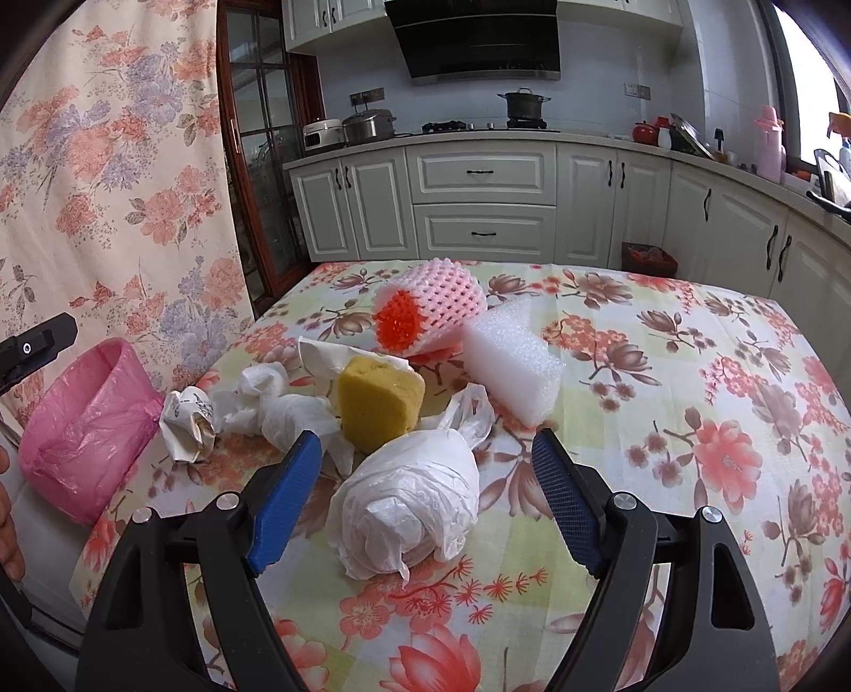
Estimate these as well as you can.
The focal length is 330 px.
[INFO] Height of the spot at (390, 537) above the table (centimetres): 6.5
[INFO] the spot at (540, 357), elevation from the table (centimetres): 5.1
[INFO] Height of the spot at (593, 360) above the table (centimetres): 0.0
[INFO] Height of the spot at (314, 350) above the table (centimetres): 5.8
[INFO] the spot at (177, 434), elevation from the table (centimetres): 3.4
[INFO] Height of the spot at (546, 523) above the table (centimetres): 0.0
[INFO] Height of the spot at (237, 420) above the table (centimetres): 2.6
